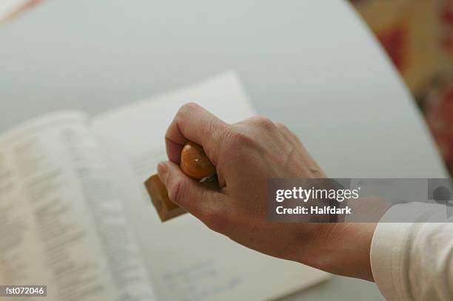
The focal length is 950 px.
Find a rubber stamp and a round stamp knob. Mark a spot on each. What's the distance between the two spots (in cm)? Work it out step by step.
Rubber stamp: at (189, 168), depth ≈ 68.5 cm
Round stamp knob: at (195, 162), depth ≈ 68.0 cm
Gap in the image plane ≈ 0.7 cm
Depth gap = 68.5 − 68.0 = 0.5 cm
Straight-line distance = √(gap in the image plane² + depth gap²) = √(0.7² + 0.5²) = 0.9 cm
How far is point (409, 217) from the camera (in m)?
0.643
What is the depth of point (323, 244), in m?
0.671
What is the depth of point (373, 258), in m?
0.642
